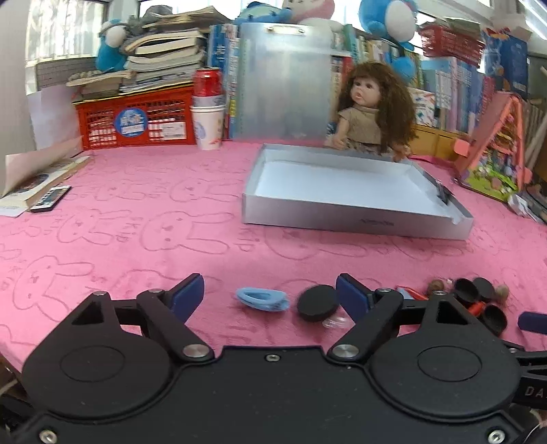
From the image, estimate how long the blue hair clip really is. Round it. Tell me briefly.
About 4 cm, I think.
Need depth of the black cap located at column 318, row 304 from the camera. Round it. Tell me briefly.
Maybe 18 cm.
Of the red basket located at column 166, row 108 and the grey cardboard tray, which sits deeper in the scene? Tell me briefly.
That would be the red basket.
